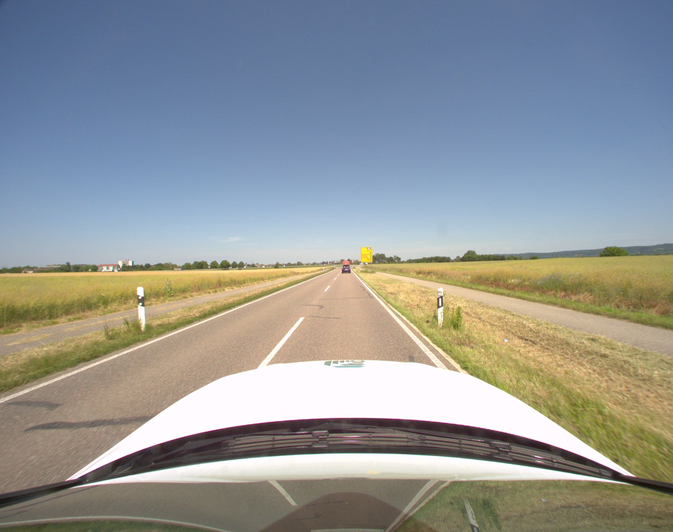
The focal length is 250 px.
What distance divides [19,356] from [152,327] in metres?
2.30

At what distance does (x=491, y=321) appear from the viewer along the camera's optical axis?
6940mm

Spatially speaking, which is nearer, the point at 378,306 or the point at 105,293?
the point at 378,306

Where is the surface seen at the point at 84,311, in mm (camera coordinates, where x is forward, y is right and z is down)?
(11318, -11532, 2089)

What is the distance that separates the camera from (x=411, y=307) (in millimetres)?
8606

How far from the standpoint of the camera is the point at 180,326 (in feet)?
22.6

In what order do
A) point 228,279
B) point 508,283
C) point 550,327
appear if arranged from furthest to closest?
1. point 228,279
2. point 508,283
3. point 550,327

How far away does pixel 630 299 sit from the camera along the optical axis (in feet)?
29.2

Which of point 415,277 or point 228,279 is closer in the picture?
point 228,279

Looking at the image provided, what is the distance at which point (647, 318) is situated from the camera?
7108 mm

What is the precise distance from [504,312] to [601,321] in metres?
2.32

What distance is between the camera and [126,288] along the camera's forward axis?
1362 cm

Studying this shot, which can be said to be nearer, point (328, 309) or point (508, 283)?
point (328, 309)

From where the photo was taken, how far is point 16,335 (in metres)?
7.44

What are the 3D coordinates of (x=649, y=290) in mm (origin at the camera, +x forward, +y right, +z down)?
(8564, 10475, 861)

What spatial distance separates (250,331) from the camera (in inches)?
240

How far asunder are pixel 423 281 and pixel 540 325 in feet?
62.3

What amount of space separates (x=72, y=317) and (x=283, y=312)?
8982 mm

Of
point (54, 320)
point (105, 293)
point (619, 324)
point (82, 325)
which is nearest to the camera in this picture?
point (619, 324)

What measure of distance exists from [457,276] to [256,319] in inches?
838

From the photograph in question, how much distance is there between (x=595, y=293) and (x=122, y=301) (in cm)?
2170

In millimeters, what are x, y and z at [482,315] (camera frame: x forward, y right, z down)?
(7705, 4322, 1532)

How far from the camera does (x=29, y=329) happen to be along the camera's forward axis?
8.04 metres
